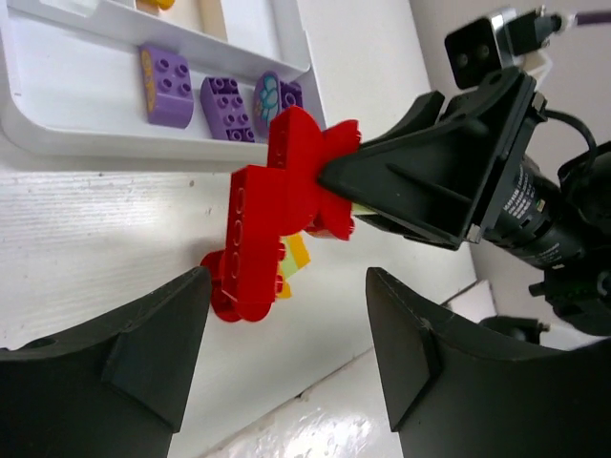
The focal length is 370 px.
**Question:** To make the clamped red brick @ [279, 200] as far from the camera as the purple brick @ [168, 94], which way would the clamped red brick @ [279, 200] need to move, away from the camera or toward the camera?
**Answer:** Away from the camera.

**Question:** If you cut the photo vertically between the purple brick @ [168, 94] and the clamped red brick @ [279, 200], would the clamped red brick @ [279, 200] be on the right-hand piece?
**Answer:** Yes.

**Question:** Of the purple brick @ [168, 94] or the clamped red brick @ [279, 200], which one would someone be wrong to call the one on the left in this photo?
**Answer:** The clamped red brick.

**Question:** If the white tray @ [73, 104] were shoved to the right across the picture, would it head toward the middle or the edge?
**Answer:** The middle.

**Question:** To retreat from the white tray @ [73, 104], should a gripper at the image's centre head right or left in the picture?
**Answer:** Right.

